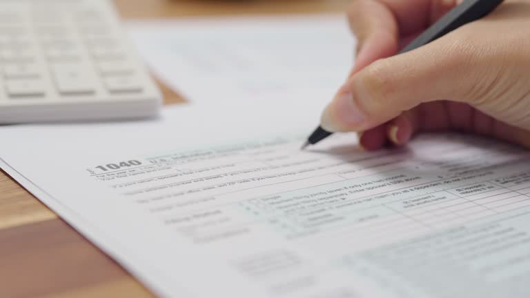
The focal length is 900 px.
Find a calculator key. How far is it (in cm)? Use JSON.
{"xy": [74, 80], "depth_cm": 33.3}
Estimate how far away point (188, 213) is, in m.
0.254
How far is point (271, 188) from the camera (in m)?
0.272
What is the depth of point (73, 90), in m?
0.327
